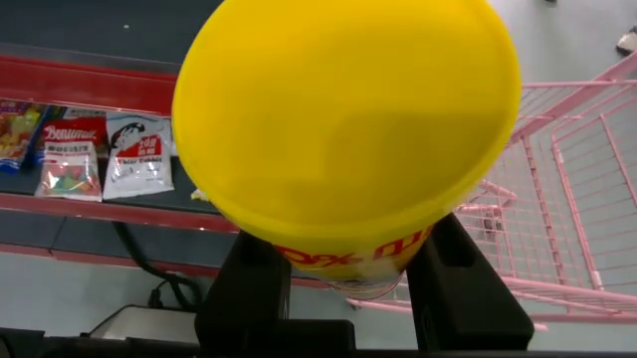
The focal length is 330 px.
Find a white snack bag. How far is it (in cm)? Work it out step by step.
Pixel: (137, 174)
Edge pixels: (110, 156), (169, 156)
Apparent size = 169 - 110 = 59 px
Real size: about 11.4 cm
Distance from the camera = focal length * real size / apparent size = 330 * 11.4 / 59 = 63.8 cm
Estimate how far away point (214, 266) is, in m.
1.005
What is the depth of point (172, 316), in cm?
87.1
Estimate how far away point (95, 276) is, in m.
1.071
